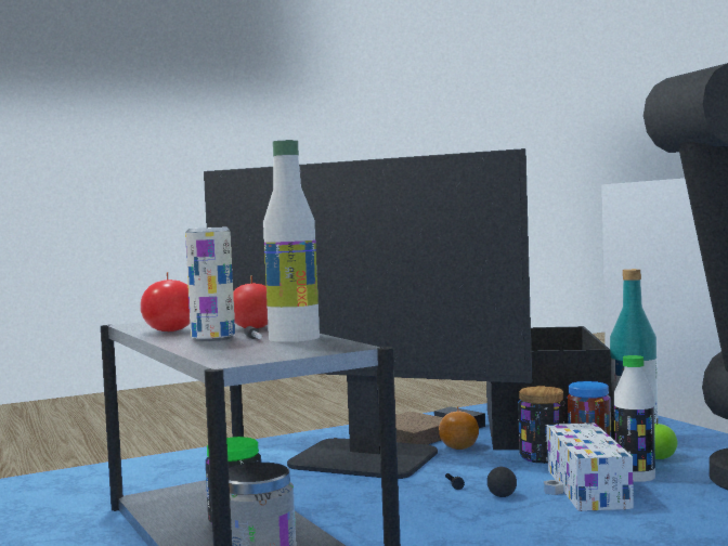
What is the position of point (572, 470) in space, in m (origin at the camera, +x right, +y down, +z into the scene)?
(0.287, 0.272, 1.156)

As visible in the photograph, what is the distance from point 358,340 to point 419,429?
0.714 feet

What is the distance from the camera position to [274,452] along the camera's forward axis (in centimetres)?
148.4

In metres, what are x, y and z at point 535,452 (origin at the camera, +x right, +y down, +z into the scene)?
(0.277, 0.289, 1.353)

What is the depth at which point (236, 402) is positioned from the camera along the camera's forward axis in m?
1.291

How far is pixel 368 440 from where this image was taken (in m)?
1.416

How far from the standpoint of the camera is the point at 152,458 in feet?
4.832

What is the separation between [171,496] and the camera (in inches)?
47.53

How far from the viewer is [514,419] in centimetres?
143.6

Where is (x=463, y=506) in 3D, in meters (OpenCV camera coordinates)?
(0.138, 0.325, 1.171)

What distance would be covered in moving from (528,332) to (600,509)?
282 mm

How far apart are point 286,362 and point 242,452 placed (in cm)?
28.0

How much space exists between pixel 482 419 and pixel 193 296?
0.785 metres

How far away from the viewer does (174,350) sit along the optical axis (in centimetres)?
93.2

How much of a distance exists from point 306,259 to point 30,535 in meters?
0.551

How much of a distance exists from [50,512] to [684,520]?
0.875 meters

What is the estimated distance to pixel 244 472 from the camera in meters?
0.966

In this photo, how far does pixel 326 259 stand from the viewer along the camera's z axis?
1.411 meters
